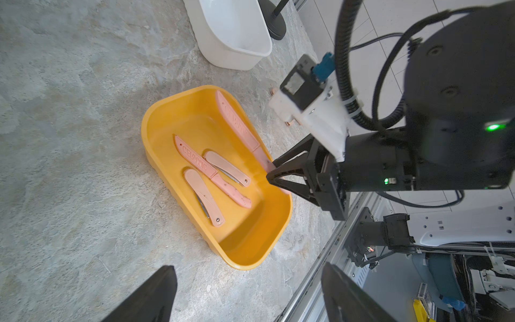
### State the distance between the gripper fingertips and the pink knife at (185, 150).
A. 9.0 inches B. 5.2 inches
A.

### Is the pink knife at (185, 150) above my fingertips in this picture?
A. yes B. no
A.

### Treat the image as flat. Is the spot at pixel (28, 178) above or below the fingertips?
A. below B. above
B.

